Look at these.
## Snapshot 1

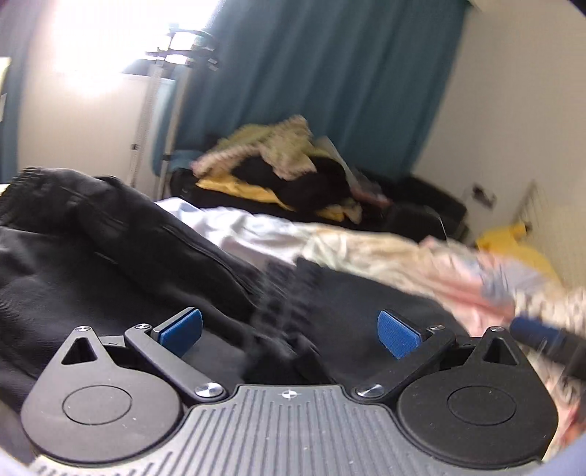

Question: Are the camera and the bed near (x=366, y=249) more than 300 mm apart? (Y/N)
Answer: Y

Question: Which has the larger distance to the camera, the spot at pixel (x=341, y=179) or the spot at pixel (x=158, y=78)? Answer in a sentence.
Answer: The spot at pixel (x=341, y=179) is deeper.

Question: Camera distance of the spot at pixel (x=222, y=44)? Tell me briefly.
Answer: 1044 mm.

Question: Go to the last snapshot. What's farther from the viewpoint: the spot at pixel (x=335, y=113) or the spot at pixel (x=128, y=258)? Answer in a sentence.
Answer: The spot at pixel (x=335, y=113) is further.

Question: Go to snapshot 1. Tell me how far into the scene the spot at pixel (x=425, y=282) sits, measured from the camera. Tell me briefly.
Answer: Close to 508 mm.

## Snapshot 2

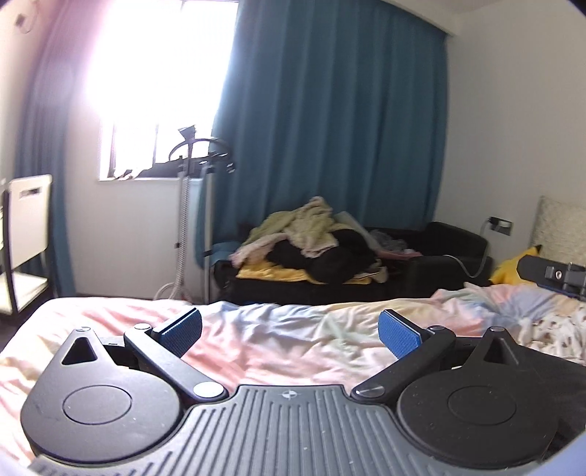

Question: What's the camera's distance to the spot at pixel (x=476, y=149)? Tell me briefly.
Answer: Roughly 1461 mm from the viewpoint.

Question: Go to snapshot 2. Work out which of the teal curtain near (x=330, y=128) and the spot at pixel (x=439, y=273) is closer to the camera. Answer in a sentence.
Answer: Pretty sure it's the spot at pixel (x=439, y=273).

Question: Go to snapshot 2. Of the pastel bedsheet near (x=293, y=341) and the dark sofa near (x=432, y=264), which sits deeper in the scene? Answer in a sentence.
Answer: The dark sofa is deeper.

